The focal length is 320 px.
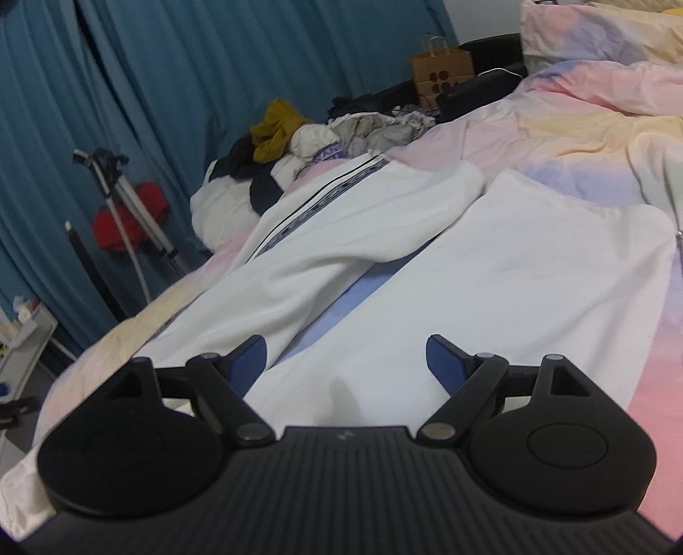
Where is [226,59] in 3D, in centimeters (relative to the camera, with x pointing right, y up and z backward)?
(-56.5, 96.3, -117.1)

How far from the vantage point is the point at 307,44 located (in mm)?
1261

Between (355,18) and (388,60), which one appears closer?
(355,18)

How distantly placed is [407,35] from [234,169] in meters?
1.188

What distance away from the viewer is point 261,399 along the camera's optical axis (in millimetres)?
255

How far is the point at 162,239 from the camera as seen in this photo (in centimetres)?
118.5

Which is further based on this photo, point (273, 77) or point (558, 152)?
point (273, 77)

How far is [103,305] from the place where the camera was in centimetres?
137.4

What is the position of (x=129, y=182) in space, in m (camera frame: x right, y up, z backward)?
(-1.044, 0.408, -1.221)

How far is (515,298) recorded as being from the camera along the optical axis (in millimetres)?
243

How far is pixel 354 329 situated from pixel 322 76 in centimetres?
147.4

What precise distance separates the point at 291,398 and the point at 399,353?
96 millimetres

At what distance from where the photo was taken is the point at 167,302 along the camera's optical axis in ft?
1.659

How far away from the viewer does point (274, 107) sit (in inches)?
45.69

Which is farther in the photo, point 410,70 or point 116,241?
point 410,70

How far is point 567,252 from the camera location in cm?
25.3

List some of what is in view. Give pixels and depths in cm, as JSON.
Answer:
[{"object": "pastel bedspread", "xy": [576, 124], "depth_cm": 40.4}, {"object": "white garment", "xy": [512, 273], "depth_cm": 26.3}, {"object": "brown paper bag", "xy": [442, 74], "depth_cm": 125.7}, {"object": "blue curtain", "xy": [170, 86], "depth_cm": 112.8}, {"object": "tripod", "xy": [141, 211], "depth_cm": 110.4}]

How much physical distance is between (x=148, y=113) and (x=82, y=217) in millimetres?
618
